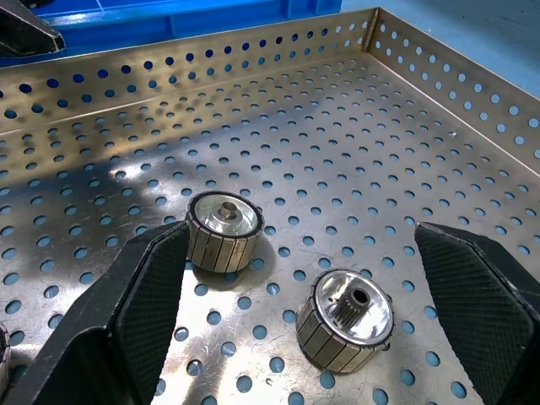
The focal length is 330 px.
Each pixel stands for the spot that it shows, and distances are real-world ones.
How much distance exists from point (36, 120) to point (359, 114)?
0.735 ft

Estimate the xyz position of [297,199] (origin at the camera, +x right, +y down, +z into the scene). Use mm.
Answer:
(19, -3, 197)

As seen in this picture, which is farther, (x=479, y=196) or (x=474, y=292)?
(x=479, y=196)

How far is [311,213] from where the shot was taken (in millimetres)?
191

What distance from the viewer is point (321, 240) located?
179 millimetres

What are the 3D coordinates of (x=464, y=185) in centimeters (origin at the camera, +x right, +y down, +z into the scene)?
(13.0, -1.3, 21.4)

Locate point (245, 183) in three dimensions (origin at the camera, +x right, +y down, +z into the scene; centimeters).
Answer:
(-1.2, -1.3, 20.1)

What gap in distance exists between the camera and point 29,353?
0.129 meters

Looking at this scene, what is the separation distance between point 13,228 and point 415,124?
26.6 cm

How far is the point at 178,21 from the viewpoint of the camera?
22.0cm

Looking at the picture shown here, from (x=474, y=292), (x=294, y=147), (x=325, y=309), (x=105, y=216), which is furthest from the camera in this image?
(x=294, y=147)

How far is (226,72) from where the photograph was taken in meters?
0.260

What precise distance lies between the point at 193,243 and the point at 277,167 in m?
0.087

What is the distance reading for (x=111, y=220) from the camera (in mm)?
174

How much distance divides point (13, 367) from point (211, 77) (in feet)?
0.701

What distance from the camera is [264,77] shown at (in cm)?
27.6

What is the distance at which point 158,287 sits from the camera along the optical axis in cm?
7.5

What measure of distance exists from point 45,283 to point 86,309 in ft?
0.365

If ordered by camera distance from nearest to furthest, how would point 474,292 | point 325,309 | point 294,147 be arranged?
point 474,292, point 325,309, point 294,147

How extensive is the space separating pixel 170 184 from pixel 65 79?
0.096 meters

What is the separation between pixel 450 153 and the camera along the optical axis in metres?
0.232

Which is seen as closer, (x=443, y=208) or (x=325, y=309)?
(x=325, y=309)

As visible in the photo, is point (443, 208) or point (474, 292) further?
point (443, 208)
